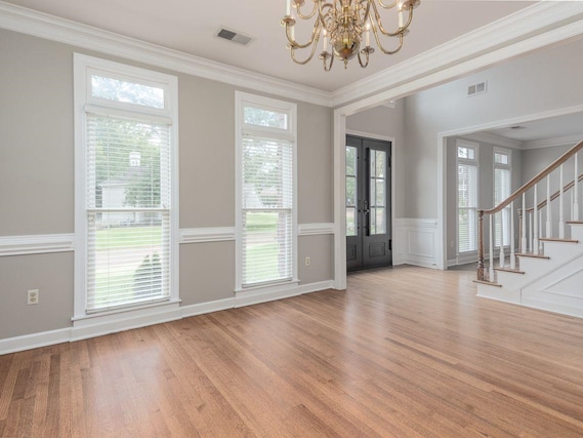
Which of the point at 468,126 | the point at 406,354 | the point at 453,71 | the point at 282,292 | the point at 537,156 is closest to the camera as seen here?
the point at 406,354

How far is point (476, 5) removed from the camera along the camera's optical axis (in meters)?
2.78

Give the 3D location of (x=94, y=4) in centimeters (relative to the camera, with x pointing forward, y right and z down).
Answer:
(267, -165, -180)

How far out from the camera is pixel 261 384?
88.4 inches

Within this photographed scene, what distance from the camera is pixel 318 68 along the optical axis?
3921 millimetres

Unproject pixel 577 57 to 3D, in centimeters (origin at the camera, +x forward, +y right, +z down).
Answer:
(488, 412, -232)

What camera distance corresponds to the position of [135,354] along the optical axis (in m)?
2.67

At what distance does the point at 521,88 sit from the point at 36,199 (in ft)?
22.1

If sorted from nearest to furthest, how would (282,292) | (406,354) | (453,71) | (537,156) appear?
(406,354) → (453,71) → (282,292) → (537,156)

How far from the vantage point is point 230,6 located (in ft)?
9.03

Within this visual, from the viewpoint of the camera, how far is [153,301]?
3385 mm

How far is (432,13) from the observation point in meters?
2.89

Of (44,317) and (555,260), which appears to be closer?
(44,317)

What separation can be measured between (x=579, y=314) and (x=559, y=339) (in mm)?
895

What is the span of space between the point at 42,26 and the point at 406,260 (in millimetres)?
6806

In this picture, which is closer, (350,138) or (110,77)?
(110,77)

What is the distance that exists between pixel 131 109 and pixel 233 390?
276 centimetres

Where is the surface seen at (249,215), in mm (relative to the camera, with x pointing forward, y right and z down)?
(4134, -539, -38)

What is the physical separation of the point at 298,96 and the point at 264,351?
3.34 metres

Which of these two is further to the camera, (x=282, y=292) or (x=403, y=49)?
(x=282, y=292)

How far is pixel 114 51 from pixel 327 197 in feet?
10.4

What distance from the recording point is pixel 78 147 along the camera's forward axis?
2944 mm

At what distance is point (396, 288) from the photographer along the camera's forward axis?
4941 millimetres
